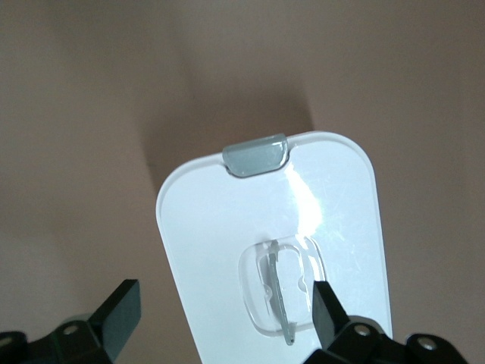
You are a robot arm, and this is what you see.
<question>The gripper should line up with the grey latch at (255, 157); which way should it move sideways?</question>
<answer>Right</answer>
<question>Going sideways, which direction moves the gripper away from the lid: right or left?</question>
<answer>Left</answer>
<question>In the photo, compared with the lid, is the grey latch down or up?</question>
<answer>Up</answer>
